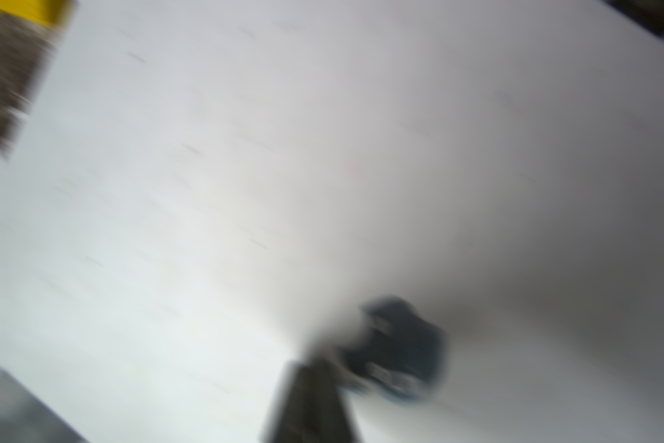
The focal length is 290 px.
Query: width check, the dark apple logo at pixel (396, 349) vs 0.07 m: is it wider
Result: No
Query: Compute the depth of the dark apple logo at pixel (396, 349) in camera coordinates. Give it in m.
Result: 0.102 m
